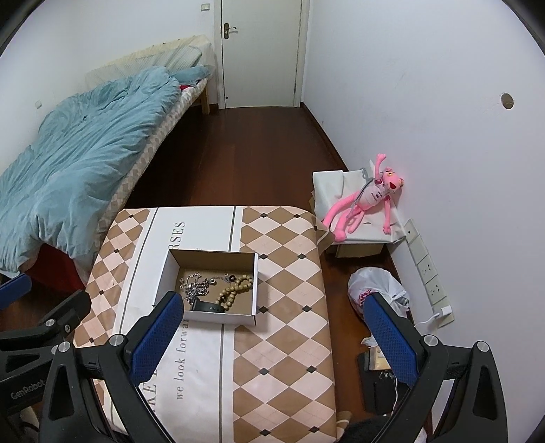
In the depth comparison of the spot at 315,211 and the spot at 202,306, the closer one is the spot at 202,306.
Of the spot at 358,359 and the spot at 151,273, the lower depth value goes to the spot at 151,273.
Measured from the camera, the spot at 306,92 is 205.4 centimeters away.
The distance from the spot at 315,211 to the spot at 227,174 is 68.3 centimeters.
From the viewpoint of this photo, the spot at 227,174 is 140.2 centimeters away.
Measured from the camera, the spot at 161,185 is 131.6 centimeters away.
